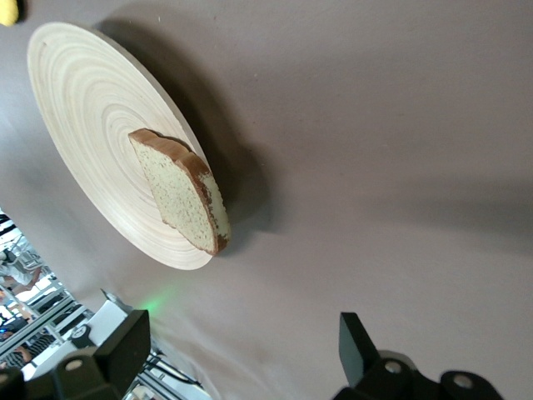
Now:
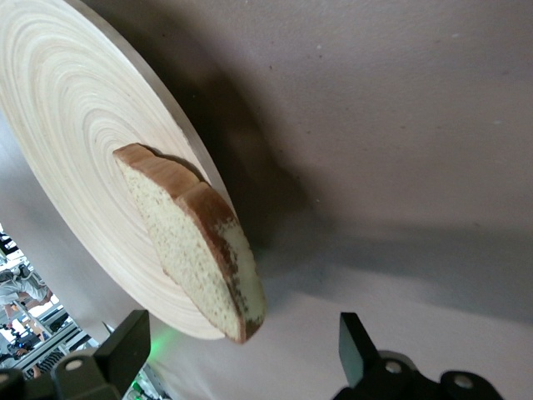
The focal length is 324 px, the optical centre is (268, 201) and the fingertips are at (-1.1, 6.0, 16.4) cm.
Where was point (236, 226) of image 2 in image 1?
[210, 176]
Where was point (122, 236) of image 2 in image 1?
[128, 199]
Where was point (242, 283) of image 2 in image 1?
[214, 210]
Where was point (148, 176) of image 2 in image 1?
[156, 149]
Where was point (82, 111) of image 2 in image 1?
[102, 105]
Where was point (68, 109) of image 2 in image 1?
[91, 103]
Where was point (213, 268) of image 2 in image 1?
[197, 202]
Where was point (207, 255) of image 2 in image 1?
[194, 194]
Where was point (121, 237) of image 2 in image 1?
[128, 200]
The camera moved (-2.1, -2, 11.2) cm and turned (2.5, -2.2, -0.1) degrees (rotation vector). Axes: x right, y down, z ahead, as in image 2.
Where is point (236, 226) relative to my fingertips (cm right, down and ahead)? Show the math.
Match in image 1: (210, 176)
Lens distortion: small
With the camera's turn undone = (210, 176) rotated by (-2.5, 2.2, 0.1) degrees = (223, 190)
Disparity in y = 190 - 226 = -36 px
Pixels from centre = 190 - 201 = -11 px
Depth = (focal length * move down - pixels from centre * move ahead) / disparity = (324 * (-2) - (-11) * 11.2) / (-36) = (-648 - (-123.2)) / (-36) = -524.8 / (-36) = 14.6 cm
Right of the camera = (x - centre x) * depth / focal length = (236 - 268) * 14.6 / 324 = -1.4 cm
Down from the camera = (y - centre y) * depth / focal length = (226 - 201) * 14.6 / 324 = 1.1 cm
Offset = (right, down, depth) - fingertips = (-1.4, 1.1, 14.6) - (-1.1, 6.0, 16.4) = (-0.3, -4.9, -1.8) cm
Would the fingertips close on that exact spot? no
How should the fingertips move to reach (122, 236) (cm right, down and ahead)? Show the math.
Match in image 1: (128, 199)
Lens distortion: small
With the camera's turn undone = (128, 199) rotated by (-2.5, 2.2, 0.1) degrees = (142, 213)
Disparity in y = 213 - 236 = -23 px
Pixels from centre = 213 - 201 = 12 px
Depth = (focal length * move down - pixels from centre * move ahead) / disparity = (324 * (-2) - 12 * 11.2) / (-23) = (-648 - 134.4) / (-23) = -782.4 / (-23) = 34.0 cm
Right of the camera ≈ -15.5 cm
Down from the camera ≈ 3.7 cm
Offset = (right, down, depth) - fingertips = (-15.5, 3.7, 34.0) - (-1.1, 6.0, 16.4) = (-14.4, -2.3, 17.6) cm
Would the fingertips close on that exact spot? no
